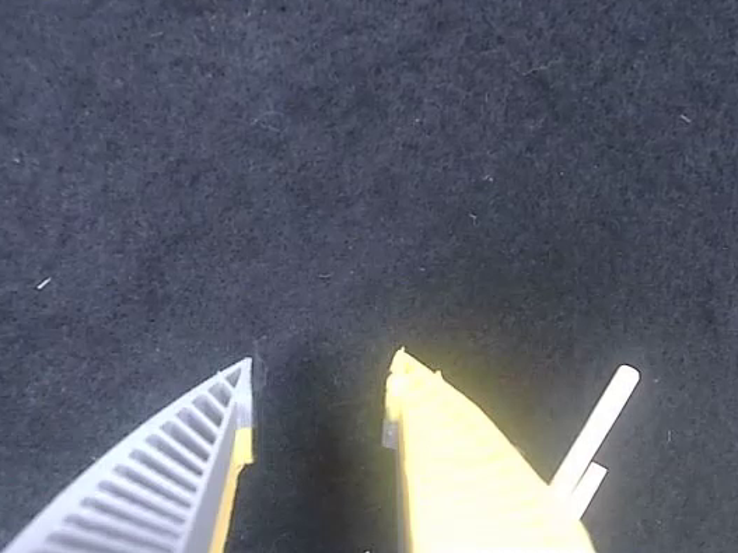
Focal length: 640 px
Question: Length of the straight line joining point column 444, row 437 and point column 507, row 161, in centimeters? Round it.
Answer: Close to 8 centimeters.

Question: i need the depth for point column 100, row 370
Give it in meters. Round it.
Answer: Looks like 0.13 meters.

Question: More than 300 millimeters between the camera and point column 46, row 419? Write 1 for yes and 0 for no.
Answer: 0

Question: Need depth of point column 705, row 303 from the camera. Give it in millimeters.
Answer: I'd estimate 176 millimeters.

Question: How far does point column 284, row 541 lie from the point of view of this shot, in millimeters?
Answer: Looks like 147 millimeters.

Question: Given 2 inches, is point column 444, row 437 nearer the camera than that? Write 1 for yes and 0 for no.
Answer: 0

